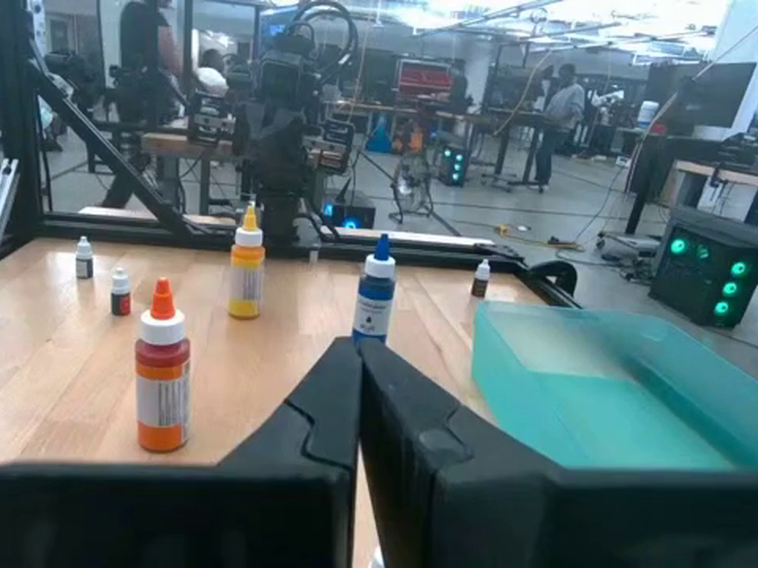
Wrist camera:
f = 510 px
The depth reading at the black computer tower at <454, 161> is one hundred eighty-seven inches.
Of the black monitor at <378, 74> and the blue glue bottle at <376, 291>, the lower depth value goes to the blue glue bottle.
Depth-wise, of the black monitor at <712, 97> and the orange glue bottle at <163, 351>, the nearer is the orange glue bottle.
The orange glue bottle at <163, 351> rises four inches from the table.
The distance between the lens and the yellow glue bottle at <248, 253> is twenty-one inches.
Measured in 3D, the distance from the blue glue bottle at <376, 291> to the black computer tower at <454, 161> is one hundred eighty-two inches.
